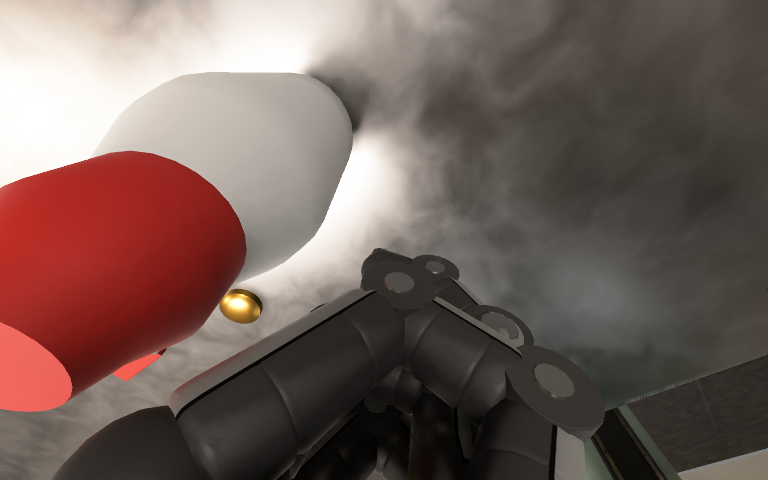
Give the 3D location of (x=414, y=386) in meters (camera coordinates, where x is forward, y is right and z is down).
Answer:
(0.075, 0.008, 0.037)

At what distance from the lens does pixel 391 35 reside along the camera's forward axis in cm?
21.1

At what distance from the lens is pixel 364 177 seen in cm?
26.1

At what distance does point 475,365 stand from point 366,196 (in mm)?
227

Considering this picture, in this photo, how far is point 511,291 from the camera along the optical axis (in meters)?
0.324

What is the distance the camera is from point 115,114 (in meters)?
0.236

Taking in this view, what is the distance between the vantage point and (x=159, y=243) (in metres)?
0.066

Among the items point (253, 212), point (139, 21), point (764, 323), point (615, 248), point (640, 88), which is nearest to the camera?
point (253, 212)

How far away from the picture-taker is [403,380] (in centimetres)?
7.6

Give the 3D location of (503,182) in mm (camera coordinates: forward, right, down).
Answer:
(264, 106, -51)

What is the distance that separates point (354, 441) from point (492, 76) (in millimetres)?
245

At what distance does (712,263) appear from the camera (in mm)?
305

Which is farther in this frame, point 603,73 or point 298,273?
point 298,273

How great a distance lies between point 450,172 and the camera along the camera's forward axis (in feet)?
0.850

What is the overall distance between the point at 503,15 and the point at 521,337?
0.222m

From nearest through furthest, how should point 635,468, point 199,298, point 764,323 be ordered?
point 199,298 < point 764,323 < point 635,468

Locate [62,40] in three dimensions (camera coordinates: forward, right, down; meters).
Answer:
(0.212, -0.230, -0.142)

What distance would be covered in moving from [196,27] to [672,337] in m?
0.568

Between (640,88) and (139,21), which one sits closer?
(139,21)

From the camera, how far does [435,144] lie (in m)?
0.248

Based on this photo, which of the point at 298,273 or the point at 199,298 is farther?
the point at 298,273

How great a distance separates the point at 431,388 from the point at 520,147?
0.792ft

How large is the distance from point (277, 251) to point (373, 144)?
0.159 m
